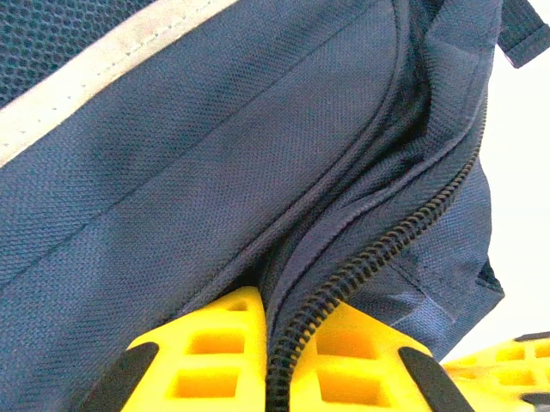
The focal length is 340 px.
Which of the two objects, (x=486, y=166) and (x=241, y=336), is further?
(x=486, y=166)

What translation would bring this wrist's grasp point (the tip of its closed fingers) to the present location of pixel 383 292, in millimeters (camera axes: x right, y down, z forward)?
(31, -4, 2)

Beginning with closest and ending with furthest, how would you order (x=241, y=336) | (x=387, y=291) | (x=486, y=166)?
(x=241, y=336)
(x=387, y=291)
(x=486, y=166)

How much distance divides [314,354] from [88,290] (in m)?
0.054

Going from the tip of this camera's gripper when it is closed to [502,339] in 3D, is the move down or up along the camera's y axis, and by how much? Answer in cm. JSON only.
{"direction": "down", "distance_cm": 4.6}

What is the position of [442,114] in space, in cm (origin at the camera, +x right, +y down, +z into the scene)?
(4.4, -2.3, 8.6)

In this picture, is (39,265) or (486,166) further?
(486,166)

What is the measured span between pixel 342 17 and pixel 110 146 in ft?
0.218

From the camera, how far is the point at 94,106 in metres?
0.073

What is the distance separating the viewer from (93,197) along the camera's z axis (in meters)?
0.077

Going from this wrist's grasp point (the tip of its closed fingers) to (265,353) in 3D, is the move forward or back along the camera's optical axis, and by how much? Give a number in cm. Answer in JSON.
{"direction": "back", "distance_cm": 3.4}

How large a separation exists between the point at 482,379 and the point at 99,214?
0.447ft

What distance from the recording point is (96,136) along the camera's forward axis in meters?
0.074

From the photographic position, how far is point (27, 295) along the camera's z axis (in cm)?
7.5

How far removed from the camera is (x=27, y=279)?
74mm

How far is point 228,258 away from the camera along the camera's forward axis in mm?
86

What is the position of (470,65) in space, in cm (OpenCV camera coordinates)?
(5.4, -3.8, 9.1)

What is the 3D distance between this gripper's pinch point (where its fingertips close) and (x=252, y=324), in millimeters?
25

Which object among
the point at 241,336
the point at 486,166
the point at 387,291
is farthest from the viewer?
the point at 486,166

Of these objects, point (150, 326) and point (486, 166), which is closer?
point (150, 326)

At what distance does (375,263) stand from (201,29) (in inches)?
2.58

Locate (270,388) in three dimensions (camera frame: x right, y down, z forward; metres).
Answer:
(-0.001, 0.030, 0.055)

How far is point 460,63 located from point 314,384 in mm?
89

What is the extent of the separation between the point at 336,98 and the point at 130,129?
2.03 inches

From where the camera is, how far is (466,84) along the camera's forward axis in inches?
3.49

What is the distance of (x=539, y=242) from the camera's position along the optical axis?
20.8cm

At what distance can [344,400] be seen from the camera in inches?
2.35
